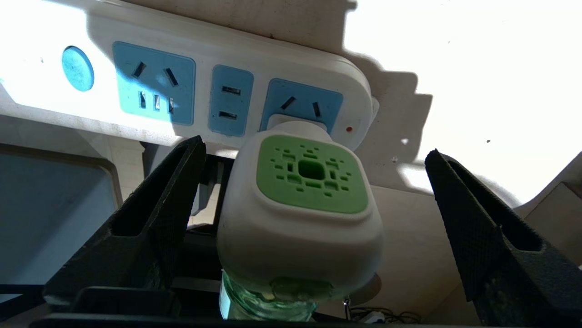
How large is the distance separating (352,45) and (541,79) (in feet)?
0.401

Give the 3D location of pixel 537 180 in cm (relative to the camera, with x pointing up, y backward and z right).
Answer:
(-1.3, -22.6, 19.3)

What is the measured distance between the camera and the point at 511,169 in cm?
22.2

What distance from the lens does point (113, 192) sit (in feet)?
3.908

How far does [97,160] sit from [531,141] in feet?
4.587

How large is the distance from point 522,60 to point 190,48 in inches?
7.43

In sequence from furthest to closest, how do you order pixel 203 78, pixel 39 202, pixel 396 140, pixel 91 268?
1. pixel 39 202
2. pixel 396 140
3. pixel 203 78
4. pixel 91 268

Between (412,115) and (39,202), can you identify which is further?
(39,202)

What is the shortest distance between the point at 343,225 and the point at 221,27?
120mm

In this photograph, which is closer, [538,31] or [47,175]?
[538,31]

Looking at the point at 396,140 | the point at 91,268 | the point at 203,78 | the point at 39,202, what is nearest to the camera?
the point at 91,268

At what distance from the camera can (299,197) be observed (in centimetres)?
9.5

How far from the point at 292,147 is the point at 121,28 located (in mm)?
101

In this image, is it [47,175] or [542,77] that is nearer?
[542,77]

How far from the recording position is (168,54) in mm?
142

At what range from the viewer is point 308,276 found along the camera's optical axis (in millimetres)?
89

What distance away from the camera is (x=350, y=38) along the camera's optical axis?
161mm

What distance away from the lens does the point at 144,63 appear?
5.65 inches

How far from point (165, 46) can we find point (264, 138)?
2.85 inches

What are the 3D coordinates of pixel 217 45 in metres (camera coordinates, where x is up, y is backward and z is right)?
(0.057, -0.141, -0.036)

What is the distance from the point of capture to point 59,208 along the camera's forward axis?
3.326 ft

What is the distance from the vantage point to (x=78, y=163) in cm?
117.4

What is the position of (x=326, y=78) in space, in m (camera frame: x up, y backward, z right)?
(0.043, -0.146, 0.017)
